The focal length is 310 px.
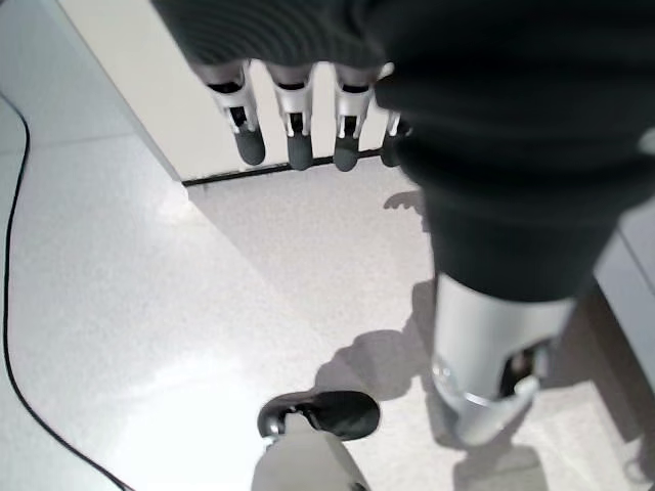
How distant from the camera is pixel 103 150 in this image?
0.673m

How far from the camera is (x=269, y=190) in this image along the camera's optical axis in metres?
0.651

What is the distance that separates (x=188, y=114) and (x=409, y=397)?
0.578 m

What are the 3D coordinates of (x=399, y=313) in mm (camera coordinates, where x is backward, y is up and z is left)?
(-578, -79, -141)

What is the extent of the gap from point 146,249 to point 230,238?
158mm

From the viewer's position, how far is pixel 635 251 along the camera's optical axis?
1.426 ft

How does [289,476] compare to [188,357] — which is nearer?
[289,476]

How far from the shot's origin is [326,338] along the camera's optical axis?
56.0 cm

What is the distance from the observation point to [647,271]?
0.427 meters

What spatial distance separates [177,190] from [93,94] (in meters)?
0.329

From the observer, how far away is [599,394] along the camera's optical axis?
539mm

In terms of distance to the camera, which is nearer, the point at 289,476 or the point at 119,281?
the point at 289,476

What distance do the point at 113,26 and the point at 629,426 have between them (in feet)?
3.072

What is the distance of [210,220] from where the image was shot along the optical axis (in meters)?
0.628

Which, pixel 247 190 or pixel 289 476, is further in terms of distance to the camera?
pixel 247 190

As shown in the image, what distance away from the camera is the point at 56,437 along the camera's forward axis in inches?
19.88

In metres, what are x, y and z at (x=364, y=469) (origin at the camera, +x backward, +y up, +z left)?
(-0.493, -0.308, -0.064)

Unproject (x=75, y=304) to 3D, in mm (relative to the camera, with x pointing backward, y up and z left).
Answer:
(-571, -61, 446)

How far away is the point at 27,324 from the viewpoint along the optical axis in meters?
0.558

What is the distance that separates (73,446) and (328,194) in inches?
24.21

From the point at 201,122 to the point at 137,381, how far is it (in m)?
0.440
